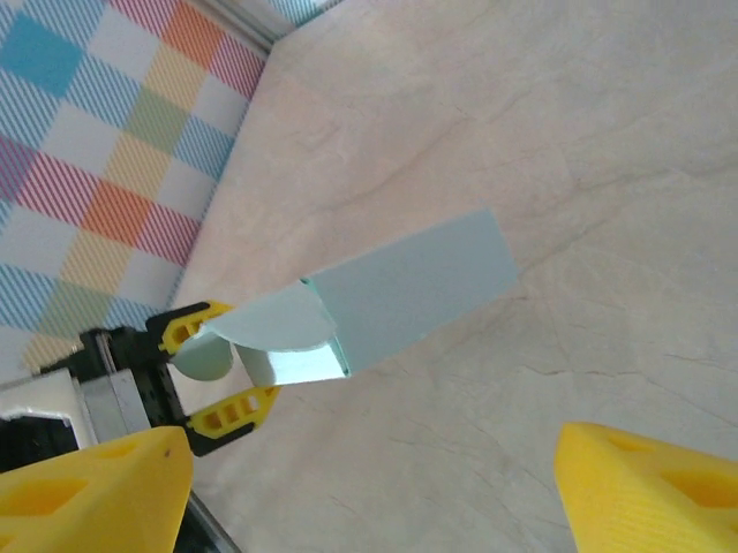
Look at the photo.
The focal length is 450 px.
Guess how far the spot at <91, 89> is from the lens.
The depth is 28.2 inches.
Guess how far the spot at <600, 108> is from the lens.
The depth is 12.3 inches.
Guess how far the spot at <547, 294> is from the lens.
The depth is 11.6 inches.
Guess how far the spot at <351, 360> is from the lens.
The depth is 6.6 inches.
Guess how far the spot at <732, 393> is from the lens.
The depth is 8.3 inches.
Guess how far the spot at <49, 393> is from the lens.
The depth is 7.8 inches.
